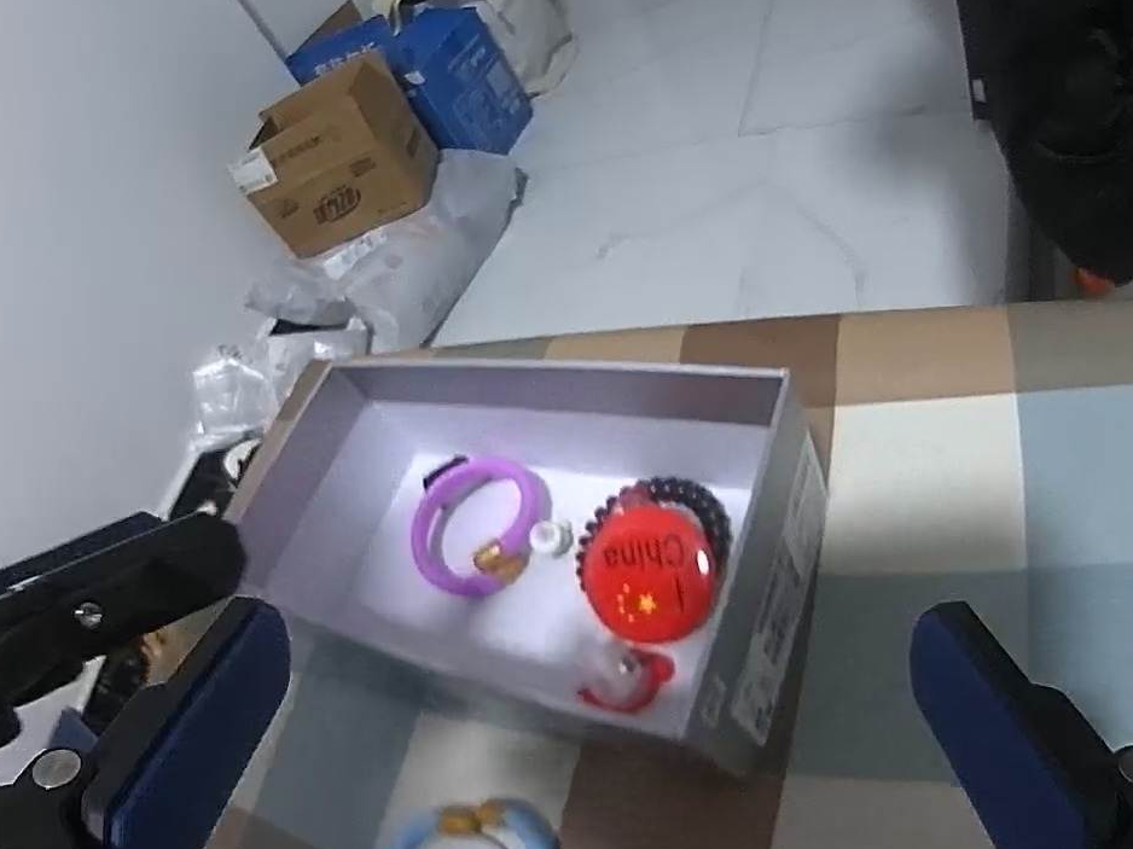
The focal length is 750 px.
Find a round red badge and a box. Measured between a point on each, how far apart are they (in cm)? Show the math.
Round red badge: at (646, 562), depth ~ 21.7 cm
Box: at (338, 158), depth ~ 103.3 cm
Offset in the image plane ~ 57.1 cm
Depth offset = 103.3 - 21.7 = 81.6 cm
Total distance = sqrt(offset in the image plane**2 + depth offset**2) = sqrt(57.1**2 + 81.6**2) = 99.6 cm
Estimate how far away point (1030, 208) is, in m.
0.411
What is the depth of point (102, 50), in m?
0.864
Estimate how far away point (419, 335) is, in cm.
105.7
